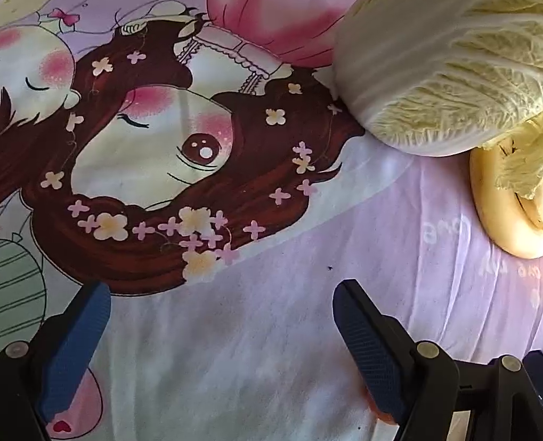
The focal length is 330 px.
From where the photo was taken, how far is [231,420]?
0.135 metres

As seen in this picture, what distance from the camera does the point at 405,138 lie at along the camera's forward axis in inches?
7.10

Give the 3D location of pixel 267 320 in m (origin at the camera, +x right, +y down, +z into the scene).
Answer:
(-0.001, 0.048, 0.154)

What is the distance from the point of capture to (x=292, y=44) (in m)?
0.219

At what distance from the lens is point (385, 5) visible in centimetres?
13.3

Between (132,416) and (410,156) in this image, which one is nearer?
(132,416)

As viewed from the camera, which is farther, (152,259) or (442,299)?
(442,299)

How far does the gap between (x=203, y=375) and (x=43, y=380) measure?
90mm

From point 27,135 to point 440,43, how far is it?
0.220 m

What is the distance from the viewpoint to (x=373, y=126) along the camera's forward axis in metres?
0.190

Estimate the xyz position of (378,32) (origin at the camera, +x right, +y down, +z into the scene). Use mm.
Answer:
(58, -93, 141)

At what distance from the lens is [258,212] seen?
16.9 cm

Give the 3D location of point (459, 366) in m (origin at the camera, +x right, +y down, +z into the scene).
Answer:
(0.056, 0.042, 0.077)

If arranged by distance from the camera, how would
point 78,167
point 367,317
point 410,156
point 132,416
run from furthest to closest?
point 410,156, point 78,167, point 132,416, point 367,317

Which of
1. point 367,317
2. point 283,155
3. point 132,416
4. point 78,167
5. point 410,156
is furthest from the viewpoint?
point 410,156

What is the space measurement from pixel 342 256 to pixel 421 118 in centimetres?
8.6

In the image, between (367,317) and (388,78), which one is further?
(388,78)

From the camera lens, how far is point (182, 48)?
0.588ft

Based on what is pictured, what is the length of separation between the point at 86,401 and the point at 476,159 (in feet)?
0.884

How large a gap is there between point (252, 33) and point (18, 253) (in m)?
0.207

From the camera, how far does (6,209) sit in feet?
0.423

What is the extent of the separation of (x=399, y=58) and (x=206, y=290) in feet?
0.480

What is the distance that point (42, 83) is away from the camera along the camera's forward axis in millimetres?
148
